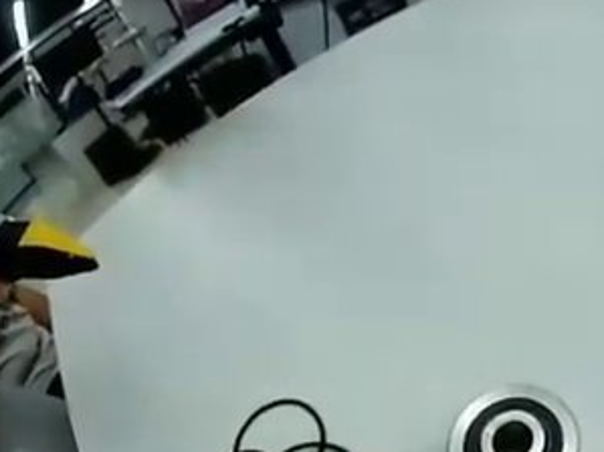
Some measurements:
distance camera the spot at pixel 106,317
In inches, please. 12.2 in.
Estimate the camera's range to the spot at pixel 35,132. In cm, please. 410.7 cm.
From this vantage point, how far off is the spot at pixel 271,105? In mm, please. 528 mm.
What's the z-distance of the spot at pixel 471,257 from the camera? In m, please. 0.193 m.
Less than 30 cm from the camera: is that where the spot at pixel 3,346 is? No.
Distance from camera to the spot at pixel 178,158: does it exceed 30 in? No.
